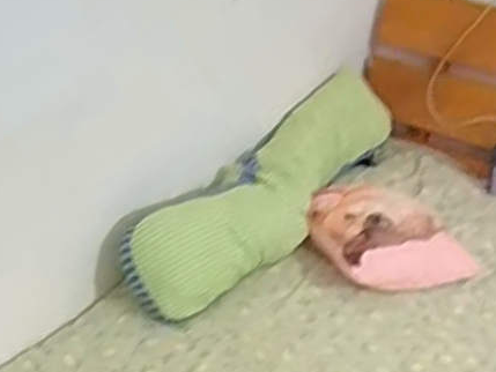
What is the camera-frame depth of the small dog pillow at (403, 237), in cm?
151.3
